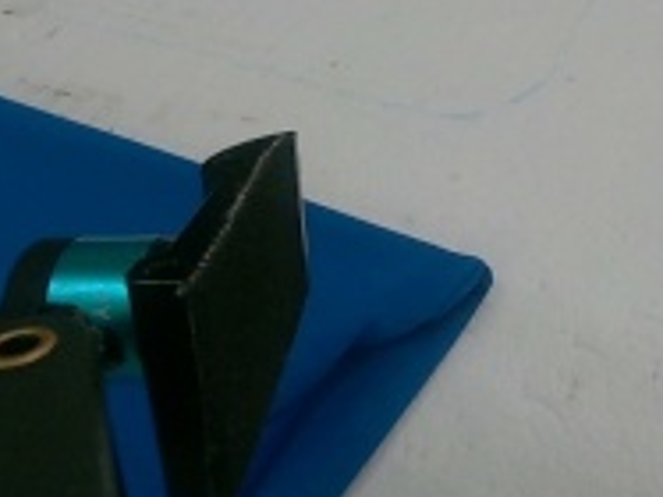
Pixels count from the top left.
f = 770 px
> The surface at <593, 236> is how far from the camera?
21.1 centimetres
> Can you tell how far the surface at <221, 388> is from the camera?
8.1 centimetres
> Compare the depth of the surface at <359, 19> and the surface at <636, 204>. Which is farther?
the surface at <359, 19>
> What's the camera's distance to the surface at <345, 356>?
19.2 centimetres
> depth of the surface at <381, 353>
19.4 centimetres
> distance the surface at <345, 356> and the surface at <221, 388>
11.3 centimetres
